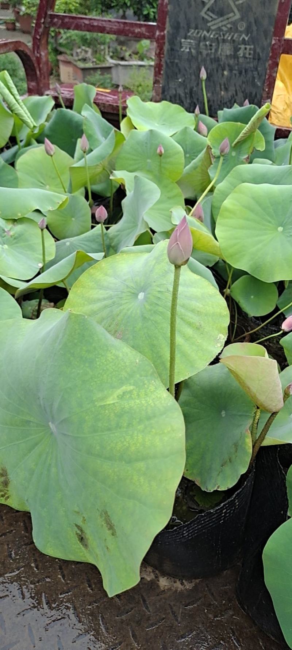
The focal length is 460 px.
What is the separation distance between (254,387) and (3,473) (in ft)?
1.30

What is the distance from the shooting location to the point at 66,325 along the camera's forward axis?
66 cm

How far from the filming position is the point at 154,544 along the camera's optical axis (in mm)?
853

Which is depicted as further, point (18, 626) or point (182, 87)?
point (182, 87)

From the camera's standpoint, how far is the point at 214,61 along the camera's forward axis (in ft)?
6.22

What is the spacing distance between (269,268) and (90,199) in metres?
0.60

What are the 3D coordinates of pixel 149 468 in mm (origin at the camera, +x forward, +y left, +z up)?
(575, -5, -178)

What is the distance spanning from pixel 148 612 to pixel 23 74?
6724 mm

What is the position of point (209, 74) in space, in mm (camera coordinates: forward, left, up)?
(1914, -262, 1035)

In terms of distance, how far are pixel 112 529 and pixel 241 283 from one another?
27.2 inches

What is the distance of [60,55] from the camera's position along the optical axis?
21.9 feet

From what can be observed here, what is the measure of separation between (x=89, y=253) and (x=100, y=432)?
2.05ft

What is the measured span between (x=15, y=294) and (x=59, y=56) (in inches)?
266

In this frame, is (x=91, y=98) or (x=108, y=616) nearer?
(x=108, y=616)

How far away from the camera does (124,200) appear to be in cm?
121

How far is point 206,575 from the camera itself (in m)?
0.94

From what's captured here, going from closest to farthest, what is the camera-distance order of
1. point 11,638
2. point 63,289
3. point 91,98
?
point 11,638 < point 63,289 < point 91,98

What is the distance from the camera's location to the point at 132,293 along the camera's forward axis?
819mm

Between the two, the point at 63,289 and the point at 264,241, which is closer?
the point at 264,241

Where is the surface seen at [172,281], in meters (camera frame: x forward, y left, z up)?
(0.81, -0.05, 0.08)

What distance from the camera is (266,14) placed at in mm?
1771

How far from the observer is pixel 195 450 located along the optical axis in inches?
33.3

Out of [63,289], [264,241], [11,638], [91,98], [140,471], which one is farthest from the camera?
[91,98]
